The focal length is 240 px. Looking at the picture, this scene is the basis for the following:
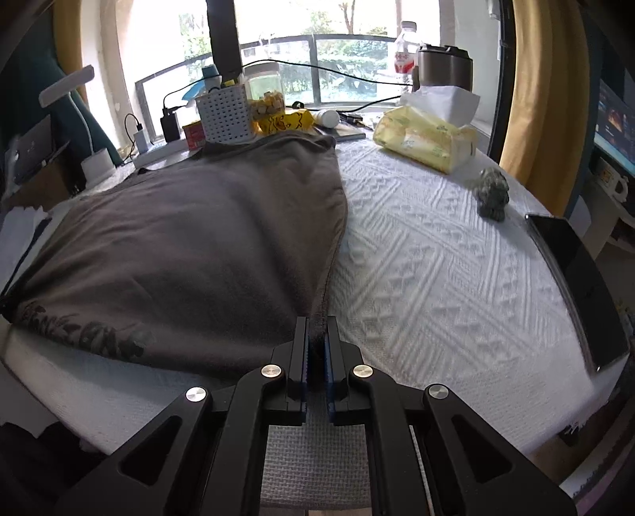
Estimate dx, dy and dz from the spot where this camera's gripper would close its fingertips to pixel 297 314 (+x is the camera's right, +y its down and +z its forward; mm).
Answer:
(-11, -6, 5)

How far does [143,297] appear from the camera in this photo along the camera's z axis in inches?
6.05

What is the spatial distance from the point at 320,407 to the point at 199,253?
0.475 feet

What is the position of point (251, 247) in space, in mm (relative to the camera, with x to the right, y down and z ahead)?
(-46, -9, 176)

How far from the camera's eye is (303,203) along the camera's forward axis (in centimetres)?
21.0

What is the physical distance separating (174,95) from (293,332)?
2.285m

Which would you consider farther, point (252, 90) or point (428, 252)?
point (252, 90)

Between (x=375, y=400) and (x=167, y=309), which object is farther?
(x=167, y=309)

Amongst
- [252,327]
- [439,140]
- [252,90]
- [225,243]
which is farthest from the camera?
[252,90]

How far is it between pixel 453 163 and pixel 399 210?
4.39 inches

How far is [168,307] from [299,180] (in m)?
0.170

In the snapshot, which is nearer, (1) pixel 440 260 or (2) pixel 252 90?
(1) pixel 440 260

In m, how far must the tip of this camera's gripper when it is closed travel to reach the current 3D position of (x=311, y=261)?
0.046

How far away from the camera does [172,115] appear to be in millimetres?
408

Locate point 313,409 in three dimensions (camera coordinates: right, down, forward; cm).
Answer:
(0.0, 7.2, 10.0)

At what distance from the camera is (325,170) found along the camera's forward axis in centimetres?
25.9

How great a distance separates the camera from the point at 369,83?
65.00 inches

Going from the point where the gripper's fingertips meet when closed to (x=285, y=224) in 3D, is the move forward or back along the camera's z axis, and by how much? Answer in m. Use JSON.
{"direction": "forward", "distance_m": 0.057}

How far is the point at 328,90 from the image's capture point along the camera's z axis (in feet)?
5.498

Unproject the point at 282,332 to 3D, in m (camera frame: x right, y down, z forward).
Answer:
(-0.018, 0.040, 0.128)

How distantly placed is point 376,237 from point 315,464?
0.153 meters

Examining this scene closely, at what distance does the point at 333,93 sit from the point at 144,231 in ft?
6.657

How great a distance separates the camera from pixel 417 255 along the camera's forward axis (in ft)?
0.530

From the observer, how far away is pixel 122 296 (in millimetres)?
155

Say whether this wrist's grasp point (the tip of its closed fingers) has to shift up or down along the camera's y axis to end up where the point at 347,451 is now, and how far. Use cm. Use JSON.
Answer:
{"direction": "down", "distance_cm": 5.0}

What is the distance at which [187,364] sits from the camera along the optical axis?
0.113 metres

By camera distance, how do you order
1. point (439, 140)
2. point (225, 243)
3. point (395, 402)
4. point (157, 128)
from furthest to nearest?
point (157, 128), point (439, 140), point (225, 243), point (395, 402)
